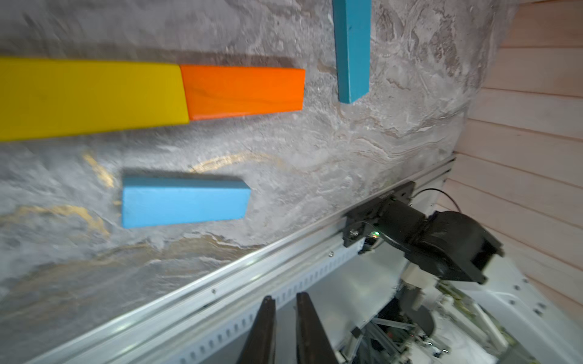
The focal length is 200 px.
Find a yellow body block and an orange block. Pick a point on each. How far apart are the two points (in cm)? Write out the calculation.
Yellow body block: at (63, 97), depth ≈ 9.2 cm
Orange block: at (225, 91), depth ≈ 13.0 cm
Difference across the image ≈ 6.4 cm
Depth difference = 13.0 - 9.2 = 3.8 cm
Straight-line distance = sqrt(difference across the image^2 + depth difference^2) = sqrt(6.4^2 + 3.8^2) = 7.4 cm
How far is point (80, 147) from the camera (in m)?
0.11
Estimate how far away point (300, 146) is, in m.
0.20
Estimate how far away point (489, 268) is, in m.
0.27
